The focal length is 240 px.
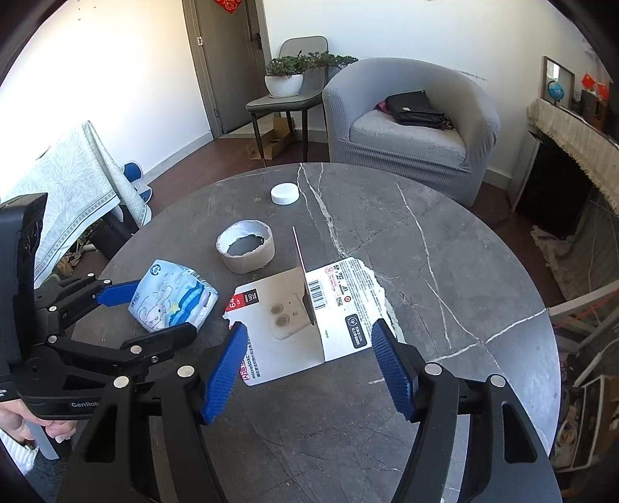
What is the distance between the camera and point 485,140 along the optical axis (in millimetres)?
582

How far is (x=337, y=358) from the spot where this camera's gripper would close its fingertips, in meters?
0.032

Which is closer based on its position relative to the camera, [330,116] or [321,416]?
[321,416]

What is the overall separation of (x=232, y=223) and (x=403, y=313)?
18.6 cm

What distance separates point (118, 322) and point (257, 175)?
24.8cm

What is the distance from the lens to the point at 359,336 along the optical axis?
0.144 m

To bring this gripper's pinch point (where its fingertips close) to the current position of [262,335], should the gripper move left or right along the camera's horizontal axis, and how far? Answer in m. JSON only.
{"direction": "left", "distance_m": 0.033}

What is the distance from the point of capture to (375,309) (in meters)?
0.152

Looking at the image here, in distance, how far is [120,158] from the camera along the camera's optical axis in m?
1.301

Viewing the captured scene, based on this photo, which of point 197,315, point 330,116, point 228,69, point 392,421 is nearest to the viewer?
point 392,421

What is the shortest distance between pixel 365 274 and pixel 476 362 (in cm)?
10.7

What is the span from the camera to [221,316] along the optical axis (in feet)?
0.555

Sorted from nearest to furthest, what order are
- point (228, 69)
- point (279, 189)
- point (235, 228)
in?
point (235, 228) → point (279, 189) → point (228, 69)

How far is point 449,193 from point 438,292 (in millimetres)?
882

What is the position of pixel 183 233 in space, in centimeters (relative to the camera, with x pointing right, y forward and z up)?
(-14.1, 24.1, 3.1)

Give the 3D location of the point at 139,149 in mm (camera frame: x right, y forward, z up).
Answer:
(-1391, 1426, 916)

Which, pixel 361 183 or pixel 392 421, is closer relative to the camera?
pixel 392 421

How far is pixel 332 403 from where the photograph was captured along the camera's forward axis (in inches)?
4.82

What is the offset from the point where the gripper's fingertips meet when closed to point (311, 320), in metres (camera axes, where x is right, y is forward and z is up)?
(0.001, 0.026, -0.003)

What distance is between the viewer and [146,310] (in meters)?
0.153

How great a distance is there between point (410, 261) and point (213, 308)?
0.165 meters

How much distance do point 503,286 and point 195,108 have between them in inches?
96.82

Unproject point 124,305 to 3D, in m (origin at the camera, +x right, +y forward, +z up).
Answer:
(-0.184, 0.182, -0.044)

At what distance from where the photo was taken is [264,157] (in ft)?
4.508

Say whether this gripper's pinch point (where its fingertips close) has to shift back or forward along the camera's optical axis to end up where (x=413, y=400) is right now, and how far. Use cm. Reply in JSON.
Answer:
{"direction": "back", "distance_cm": 6.8}

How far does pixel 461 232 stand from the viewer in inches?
7.96

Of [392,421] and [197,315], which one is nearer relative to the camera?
[392,421]
